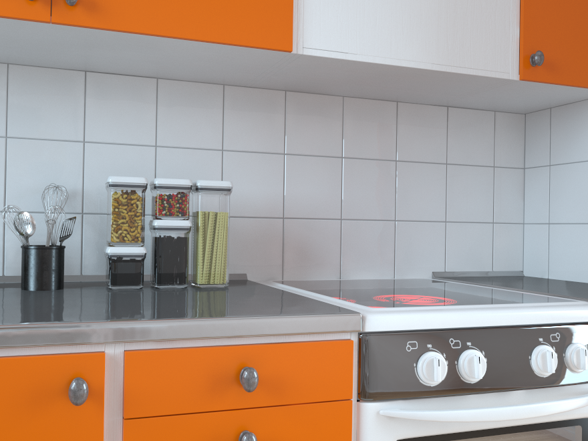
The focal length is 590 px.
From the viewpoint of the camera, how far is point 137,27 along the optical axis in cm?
122

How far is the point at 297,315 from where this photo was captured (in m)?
1.01

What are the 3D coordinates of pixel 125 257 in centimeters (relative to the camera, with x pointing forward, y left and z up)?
(135, 39, -9)

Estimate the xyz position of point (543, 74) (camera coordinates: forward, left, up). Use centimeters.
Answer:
(162, -66, 39)

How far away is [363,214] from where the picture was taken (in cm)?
182

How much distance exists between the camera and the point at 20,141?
1.45 meters

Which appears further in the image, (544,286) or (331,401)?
(544,286)

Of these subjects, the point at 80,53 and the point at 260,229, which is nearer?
the point at 80,53

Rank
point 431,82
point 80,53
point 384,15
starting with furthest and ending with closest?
point 431,82 → point 384,15 → point 80,53

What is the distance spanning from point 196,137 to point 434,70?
0.65 m

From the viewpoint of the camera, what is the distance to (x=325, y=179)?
1.77 meters

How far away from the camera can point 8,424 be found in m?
0.84

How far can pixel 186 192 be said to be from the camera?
1404mm

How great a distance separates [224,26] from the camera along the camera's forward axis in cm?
129

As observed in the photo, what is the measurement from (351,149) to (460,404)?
0.89 m

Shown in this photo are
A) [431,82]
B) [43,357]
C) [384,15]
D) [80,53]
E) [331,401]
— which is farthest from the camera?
[431,82]

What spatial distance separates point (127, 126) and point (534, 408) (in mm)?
1155

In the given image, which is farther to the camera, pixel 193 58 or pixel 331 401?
pixel 193 58

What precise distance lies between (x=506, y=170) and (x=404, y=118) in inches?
16.7

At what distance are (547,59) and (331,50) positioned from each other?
2.07 ft

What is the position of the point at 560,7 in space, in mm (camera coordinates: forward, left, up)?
(1646, -716, 574)

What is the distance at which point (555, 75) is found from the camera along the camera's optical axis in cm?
164

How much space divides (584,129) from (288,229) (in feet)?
3.08
